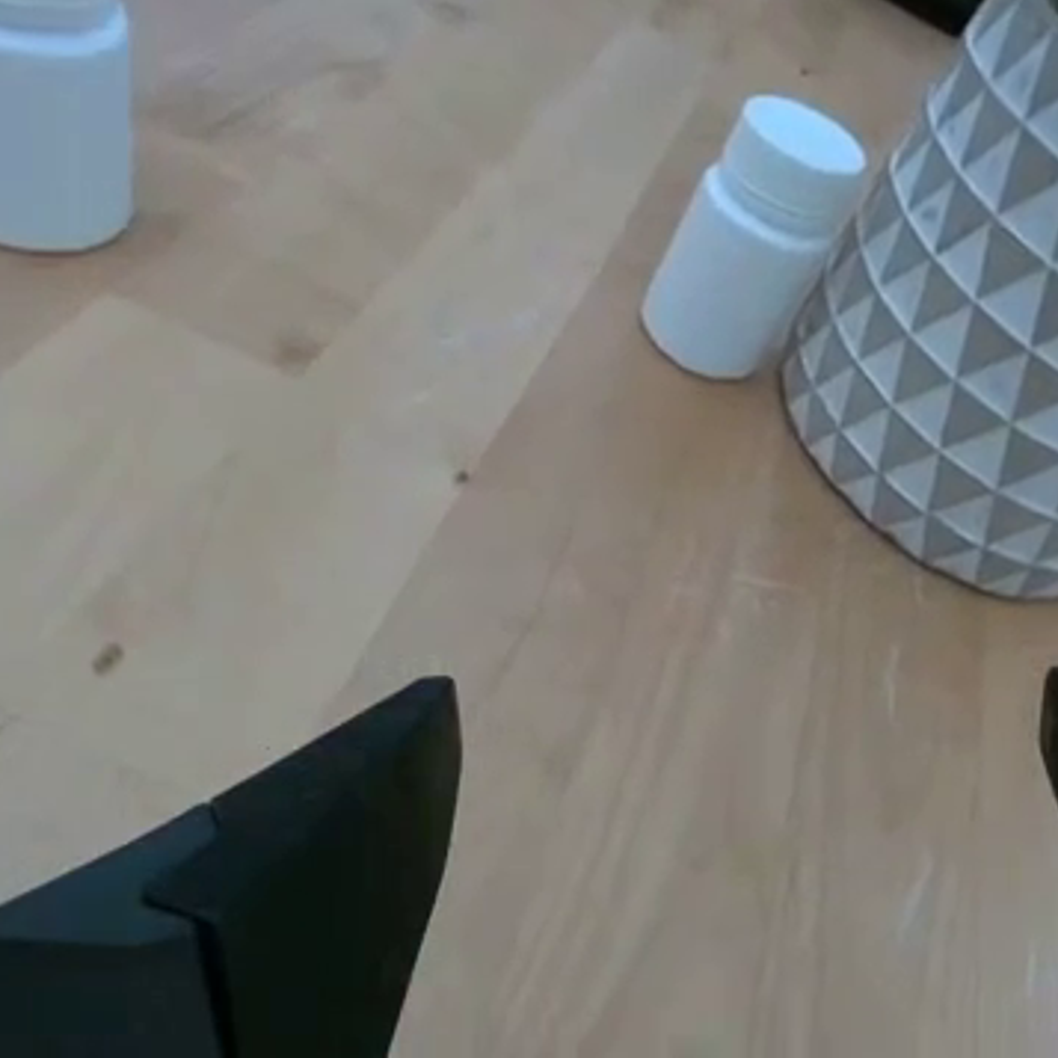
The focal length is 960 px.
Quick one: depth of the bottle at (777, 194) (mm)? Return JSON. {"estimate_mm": 242}
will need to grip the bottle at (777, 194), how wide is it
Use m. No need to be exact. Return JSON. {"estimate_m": 0.04}
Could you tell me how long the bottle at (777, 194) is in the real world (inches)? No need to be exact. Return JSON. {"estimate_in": 3}
